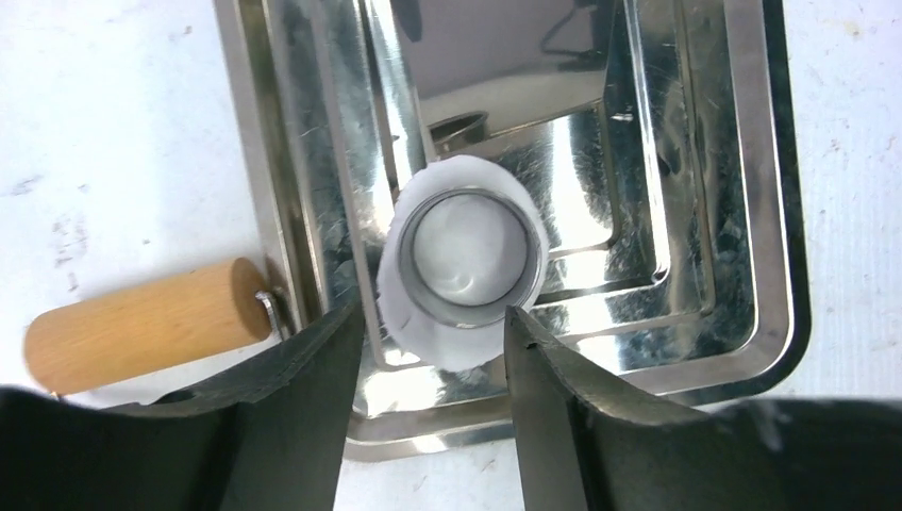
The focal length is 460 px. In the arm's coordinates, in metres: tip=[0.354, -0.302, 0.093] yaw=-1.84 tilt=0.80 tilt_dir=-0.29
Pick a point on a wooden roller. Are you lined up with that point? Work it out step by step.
Wooden roller: pixel (189, 316)
Going straight down, the gripper lands at: (435, 281)
Error right in the image ≈ -0.103 m
Error up in the image ≈ -0.011 m
Image right, in the arm's axes = (cos(yaw), sin(yaw)) = (cos(-1.84), sin(-1.84)) = (-0.266, -0.964)
Image up, in the arm's axes = (-sin(yaw), cos(yaw)) = (0.964, -0.266)
Move = error right · image right + error up · image up = -0.103 · (-0.266, -0.964) + (-0.011) · (0.964, -0.266) = (0.017, 0.102) m
New position = tip + move = (0.354, -0.302) + (0.017, 0.102) = (0.371, -0.200) m
Distance to move = √(0.017² + 0.102²) = 0.103 m
Lined up (within 0.02 m)? 0.103 ≥ 0.02, so no
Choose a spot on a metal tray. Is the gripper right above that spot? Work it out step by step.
Metal tray: pixel (628, 91)
Going straight down, the gripper lands at: (435, 281)
Error right in the image ≈ 0.094 m
Error up in the image ≈ 0.094 m
Image right, in the arm's axes = (cos(yaw), sin(yaw)) = (cos(-1.84), sin(-1.84)) = (-0.266, -0.964)
Image up, in the arm's axes = (-sin(yaw), cos(yaw)) = (0.964, -0.266)
Move = error right · image right + error up · image up = 0.094 · (-0.266, -0.964) + 0.094 · (0.964, -0.266) = (0.066, -0.116) m
New position = tip + move = (0.354, -0.302) + (0.066, -0.116) = (0.420, -0.418) m
Distance to move = √(0.066² + (-0.116)²) = 0.133 m
Lined up (within 0.02 m)? 0.133 ≥ 0.02, so no
